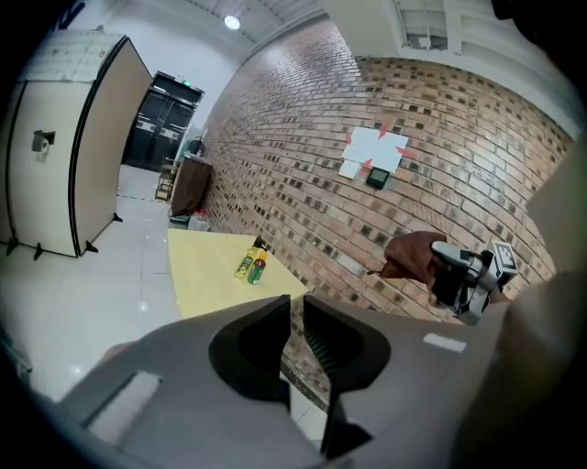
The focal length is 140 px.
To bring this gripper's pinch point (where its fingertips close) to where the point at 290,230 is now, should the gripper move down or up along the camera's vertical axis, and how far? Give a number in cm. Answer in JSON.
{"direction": "up", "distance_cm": 5.8}

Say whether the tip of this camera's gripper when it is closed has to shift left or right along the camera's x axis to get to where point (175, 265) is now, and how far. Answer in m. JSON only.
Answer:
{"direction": "left", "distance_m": 0.488}

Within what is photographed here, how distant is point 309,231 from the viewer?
78.8 centimetres

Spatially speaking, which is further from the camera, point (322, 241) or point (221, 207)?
point (221, 207)

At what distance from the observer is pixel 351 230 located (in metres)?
0.645

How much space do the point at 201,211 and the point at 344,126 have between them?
1.823 meters

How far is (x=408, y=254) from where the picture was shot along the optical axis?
0.215 m

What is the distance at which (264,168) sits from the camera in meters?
1.103

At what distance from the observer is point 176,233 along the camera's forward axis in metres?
0.602

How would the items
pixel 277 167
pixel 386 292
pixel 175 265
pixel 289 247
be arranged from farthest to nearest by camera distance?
pixel 277 167 → pixel 289 247 → pixel 386 292 → pixel 175 265

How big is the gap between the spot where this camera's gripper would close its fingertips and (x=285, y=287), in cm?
62.0

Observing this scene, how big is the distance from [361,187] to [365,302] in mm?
559

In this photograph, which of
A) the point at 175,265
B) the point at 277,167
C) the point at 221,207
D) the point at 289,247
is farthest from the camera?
the point at 221,207

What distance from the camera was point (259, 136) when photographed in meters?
1.231

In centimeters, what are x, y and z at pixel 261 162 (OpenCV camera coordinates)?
(-29.8, -61.1, 113.5)

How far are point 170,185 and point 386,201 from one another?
3697mm

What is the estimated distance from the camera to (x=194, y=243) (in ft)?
2.048

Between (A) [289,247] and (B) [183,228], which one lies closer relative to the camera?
(A) [289,247]

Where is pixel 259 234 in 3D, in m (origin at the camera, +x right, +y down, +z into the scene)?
(-0.285, 0.030, 1.060)

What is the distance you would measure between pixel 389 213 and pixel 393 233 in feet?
0.286

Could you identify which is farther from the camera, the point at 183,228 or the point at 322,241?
the point at 183,228

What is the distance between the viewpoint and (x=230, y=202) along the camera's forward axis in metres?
1.405

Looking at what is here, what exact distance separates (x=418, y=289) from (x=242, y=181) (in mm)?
1551

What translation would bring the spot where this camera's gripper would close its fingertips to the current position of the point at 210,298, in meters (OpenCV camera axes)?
(-0.308, 0.184, 0.305)

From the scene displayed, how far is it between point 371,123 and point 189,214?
2406 millimetres

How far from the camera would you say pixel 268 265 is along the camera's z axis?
2.615 feet

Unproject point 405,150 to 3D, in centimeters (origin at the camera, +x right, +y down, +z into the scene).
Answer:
(52.3, -38.3, 49.5)
